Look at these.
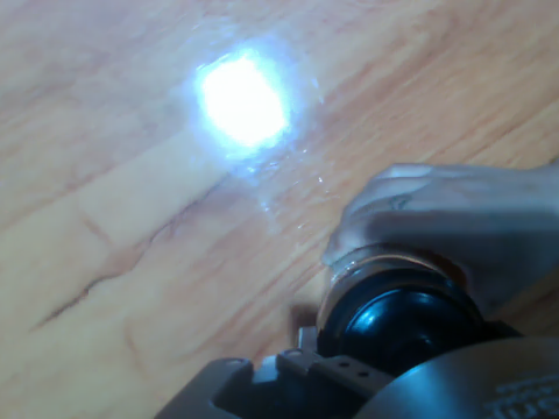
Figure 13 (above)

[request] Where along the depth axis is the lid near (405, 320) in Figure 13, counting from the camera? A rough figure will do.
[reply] 0.18 meters
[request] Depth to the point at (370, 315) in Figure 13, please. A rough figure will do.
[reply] 0.18 meters
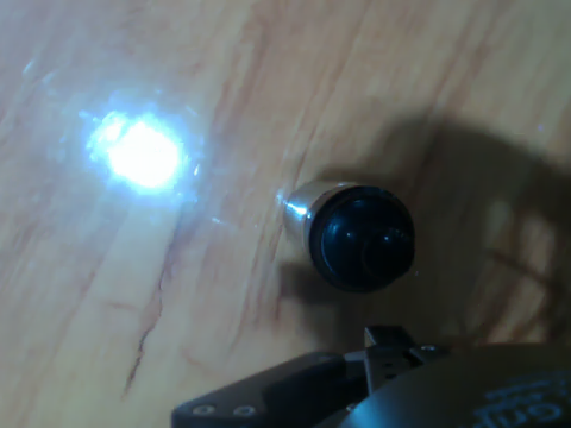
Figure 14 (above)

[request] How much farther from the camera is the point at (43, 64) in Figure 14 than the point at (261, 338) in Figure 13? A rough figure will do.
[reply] 0.07 meters
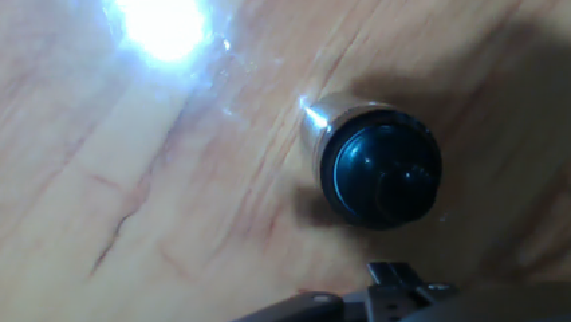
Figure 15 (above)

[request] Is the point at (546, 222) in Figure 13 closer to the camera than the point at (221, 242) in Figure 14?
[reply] Yes
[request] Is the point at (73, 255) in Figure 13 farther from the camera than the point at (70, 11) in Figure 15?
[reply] No
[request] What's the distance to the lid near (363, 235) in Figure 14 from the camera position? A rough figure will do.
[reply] 0.29 meters
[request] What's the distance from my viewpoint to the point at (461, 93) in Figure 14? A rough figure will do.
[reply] 0.43 meters
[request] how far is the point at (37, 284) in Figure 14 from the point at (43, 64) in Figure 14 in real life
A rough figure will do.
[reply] 0.16 meters
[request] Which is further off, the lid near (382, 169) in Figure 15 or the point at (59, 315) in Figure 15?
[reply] The point at (59, 315) in Figure 15
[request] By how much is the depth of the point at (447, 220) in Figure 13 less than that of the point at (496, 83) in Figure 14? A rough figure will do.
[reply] 0.16 meters
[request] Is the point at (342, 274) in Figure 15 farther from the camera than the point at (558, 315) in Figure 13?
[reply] Yes
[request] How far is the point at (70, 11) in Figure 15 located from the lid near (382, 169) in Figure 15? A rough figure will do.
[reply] 0.24 meters
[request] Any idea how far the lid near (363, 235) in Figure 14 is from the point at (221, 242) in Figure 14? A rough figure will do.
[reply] 0.16 meters
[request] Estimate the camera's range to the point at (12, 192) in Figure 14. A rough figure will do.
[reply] 0.39 meters
